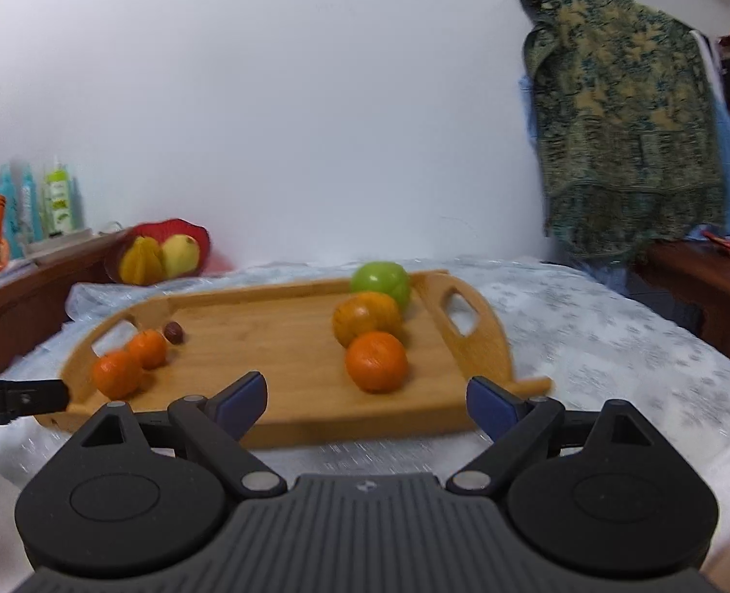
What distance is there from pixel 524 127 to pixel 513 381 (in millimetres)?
675

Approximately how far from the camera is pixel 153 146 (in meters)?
0.675

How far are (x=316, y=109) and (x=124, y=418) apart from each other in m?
0.720

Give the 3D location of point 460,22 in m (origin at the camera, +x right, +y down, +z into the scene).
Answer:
(0.203, -0.590, 0.593)

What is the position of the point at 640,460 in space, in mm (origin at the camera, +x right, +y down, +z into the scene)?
(56, 34, 52)

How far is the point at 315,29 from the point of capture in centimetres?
60.3

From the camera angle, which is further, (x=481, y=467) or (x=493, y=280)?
(x=493, y=280)

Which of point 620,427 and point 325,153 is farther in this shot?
point 325,153

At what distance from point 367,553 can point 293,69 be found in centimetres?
79.3

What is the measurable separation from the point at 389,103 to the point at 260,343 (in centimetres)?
57.2

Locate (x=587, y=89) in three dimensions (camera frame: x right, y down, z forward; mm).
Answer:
(434, -404, 522)

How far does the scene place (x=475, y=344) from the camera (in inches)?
9.93

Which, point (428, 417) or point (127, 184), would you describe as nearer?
point (428, 417)

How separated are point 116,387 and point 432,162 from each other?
2.209 feet

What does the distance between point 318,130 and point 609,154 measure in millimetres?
594

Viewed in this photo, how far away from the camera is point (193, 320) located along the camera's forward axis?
1.242 ft

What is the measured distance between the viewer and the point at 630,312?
33.8cm

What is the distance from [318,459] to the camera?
187 mm

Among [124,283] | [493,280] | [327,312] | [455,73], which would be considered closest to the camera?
[327,312]

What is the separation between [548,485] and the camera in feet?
0.171

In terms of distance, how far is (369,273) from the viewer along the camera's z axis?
32.3 cm

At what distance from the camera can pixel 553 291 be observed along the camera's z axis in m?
0.412

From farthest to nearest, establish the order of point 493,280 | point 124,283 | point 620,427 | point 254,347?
point 124,283 > point 493,280 > point 254,347 > point 620,427
